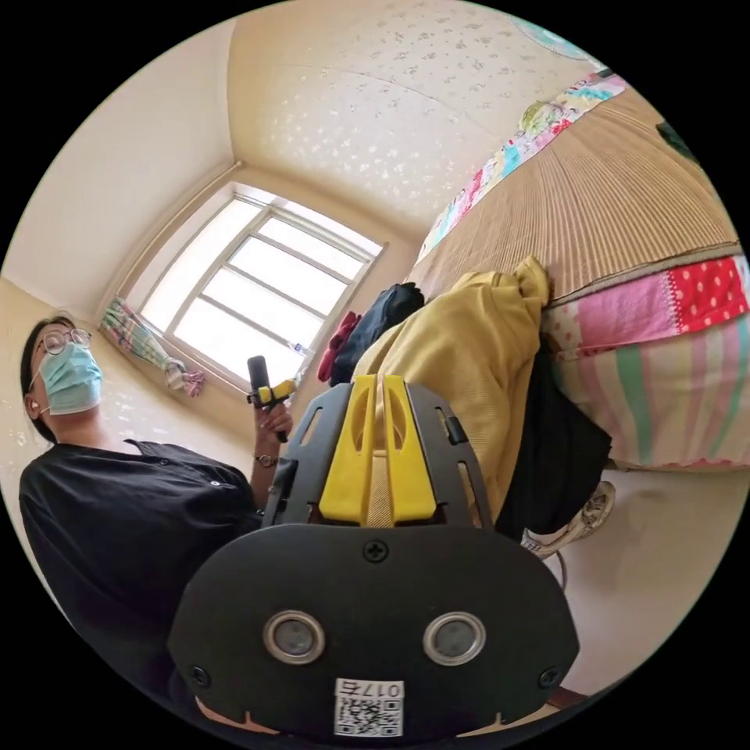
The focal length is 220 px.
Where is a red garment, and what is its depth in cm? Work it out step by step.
Location: (344, 329)
Edge pixels: (318, 380), (353, 313)
Span in pixels = sqrt((353 - 318)**2 + (380 - 313)**2) = 76 px
Real span ~ 31.5 cm
Depth = focal length * real span / span in pixels = 220 * 31.5 / 76 = 91.2 cm
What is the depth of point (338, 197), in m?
1.64
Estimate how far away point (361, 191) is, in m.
1.50
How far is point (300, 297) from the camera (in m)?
1.76
